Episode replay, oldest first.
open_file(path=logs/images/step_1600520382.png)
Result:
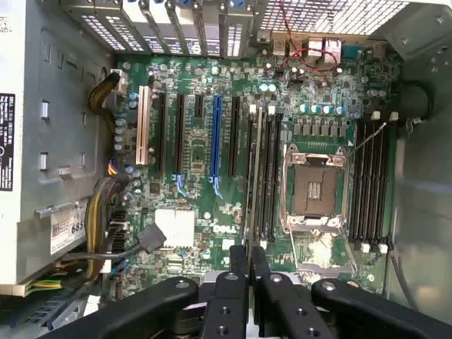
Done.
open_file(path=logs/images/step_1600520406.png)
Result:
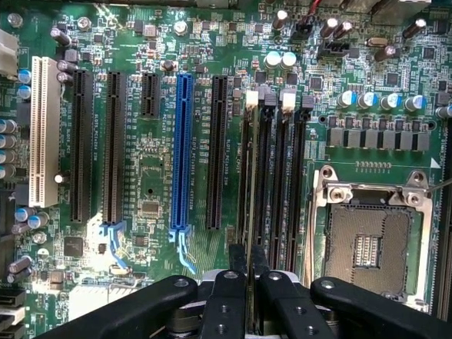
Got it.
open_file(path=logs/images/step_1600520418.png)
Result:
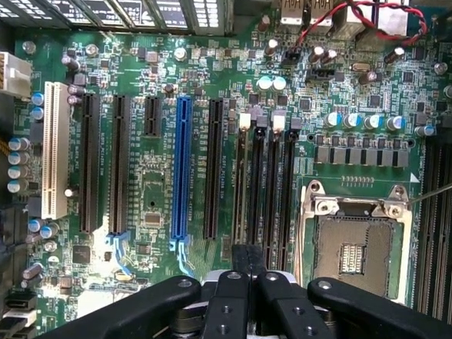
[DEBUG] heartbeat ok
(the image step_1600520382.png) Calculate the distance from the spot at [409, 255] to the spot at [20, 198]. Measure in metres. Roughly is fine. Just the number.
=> 0.36
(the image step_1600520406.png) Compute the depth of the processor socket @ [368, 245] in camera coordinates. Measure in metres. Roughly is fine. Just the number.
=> 0.19
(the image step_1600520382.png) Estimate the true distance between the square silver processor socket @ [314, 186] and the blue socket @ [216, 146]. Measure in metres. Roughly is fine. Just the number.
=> 0.12
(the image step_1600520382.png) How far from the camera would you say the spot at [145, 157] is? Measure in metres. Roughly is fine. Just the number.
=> 0.33
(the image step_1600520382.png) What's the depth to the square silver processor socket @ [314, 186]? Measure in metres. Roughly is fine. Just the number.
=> 0.35
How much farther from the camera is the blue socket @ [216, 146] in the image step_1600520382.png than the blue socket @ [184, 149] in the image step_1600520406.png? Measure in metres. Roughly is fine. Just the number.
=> 0.16
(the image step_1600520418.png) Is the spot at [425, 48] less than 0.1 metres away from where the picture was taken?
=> no
